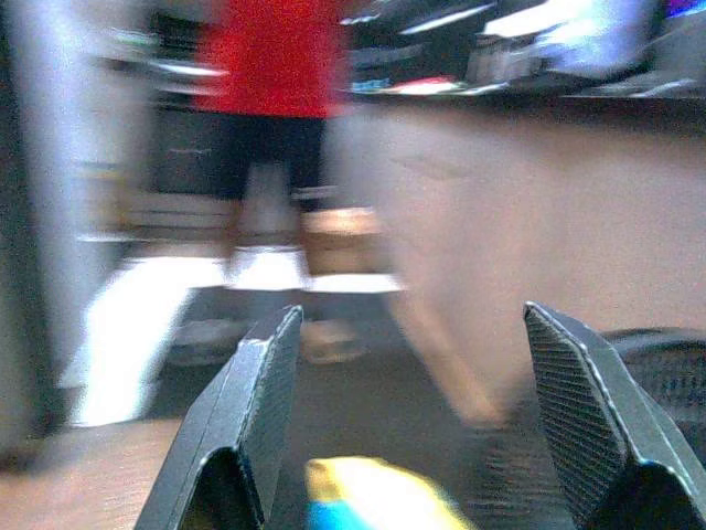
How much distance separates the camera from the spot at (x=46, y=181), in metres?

0.844 m

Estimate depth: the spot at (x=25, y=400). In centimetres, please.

86.0 cm

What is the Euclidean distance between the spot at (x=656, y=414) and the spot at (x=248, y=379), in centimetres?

6.7 cm

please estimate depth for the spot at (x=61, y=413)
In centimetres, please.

96.4 cm

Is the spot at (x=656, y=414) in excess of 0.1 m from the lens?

no

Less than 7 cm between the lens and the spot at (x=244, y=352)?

no

